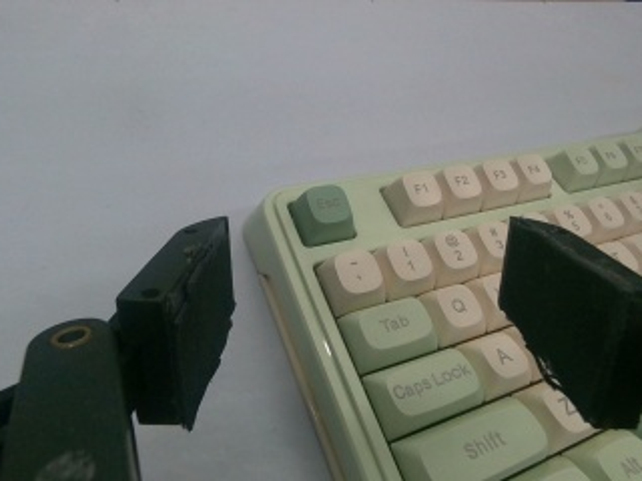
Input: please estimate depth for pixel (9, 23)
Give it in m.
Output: Roughly 0.259 m
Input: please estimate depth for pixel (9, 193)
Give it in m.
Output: Roughly 0.179 m
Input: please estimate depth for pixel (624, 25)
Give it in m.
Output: Roughly 0.425 m
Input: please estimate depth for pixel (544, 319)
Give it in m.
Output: Roughly 0.087 m
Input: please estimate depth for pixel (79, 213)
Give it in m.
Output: Roughly 0.178 m
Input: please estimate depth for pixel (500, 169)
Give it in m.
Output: Roughly 0.175 m
